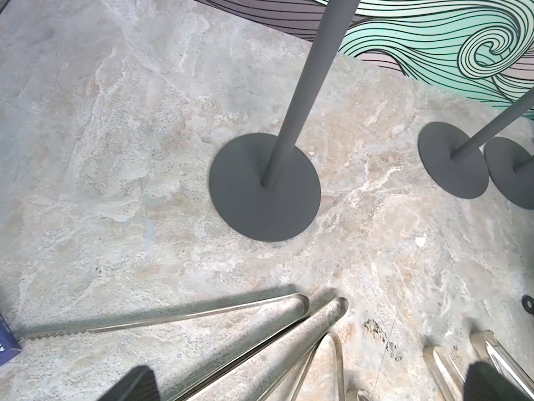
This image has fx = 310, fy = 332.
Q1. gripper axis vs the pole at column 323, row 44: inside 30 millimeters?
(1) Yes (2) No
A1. 2

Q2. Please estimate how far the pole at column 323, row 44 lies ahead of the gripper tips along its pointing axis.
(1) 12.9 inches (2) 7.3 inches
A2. 2

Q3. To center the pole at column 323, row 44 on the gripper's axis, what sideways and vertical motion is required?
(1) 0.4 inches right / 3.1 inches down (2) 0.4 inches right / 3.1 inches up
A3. 2

